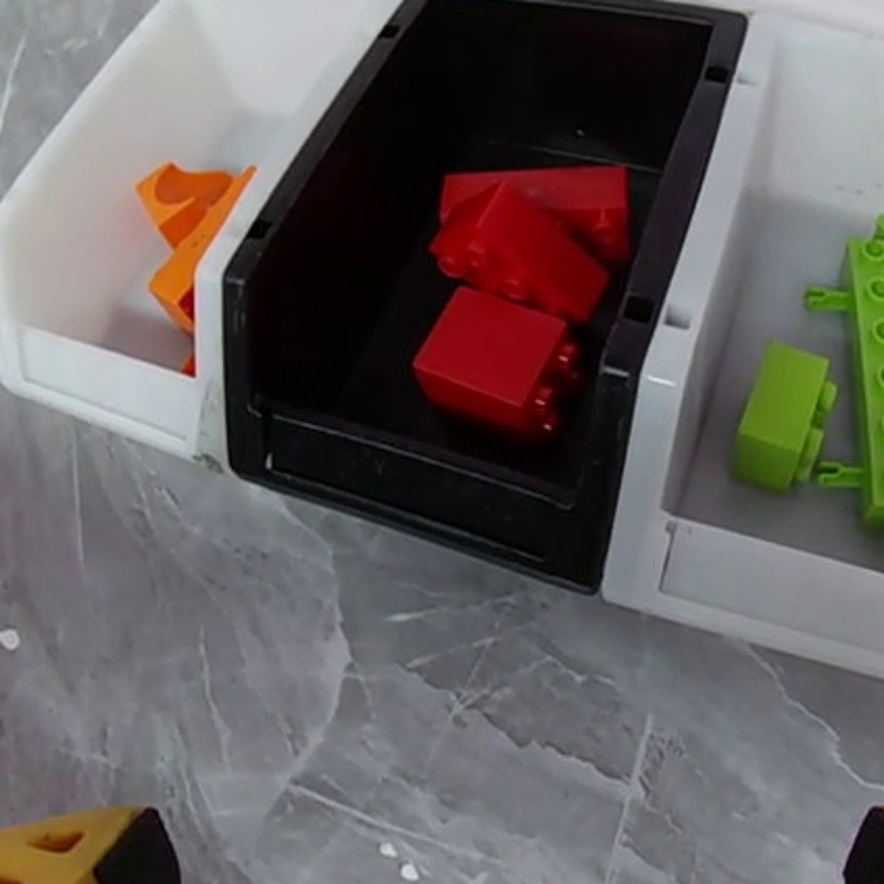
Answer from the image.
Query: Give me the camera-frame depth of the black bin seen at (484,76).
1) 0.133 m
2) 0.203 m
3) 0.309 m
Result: 3) 0.309 m
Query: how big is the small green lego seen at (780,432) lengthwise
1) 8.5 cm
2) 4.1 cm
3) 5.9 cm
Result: 2) 4.1 cm
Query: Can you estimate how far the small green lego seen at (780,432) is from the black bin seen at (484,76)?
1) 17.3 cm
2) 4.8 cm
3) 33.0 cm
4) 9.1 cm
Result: 1) 17.3 cm
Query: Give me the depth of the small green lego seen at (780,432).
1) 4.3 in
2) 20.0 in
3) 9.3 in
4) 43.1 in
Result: 3) 9.3 in
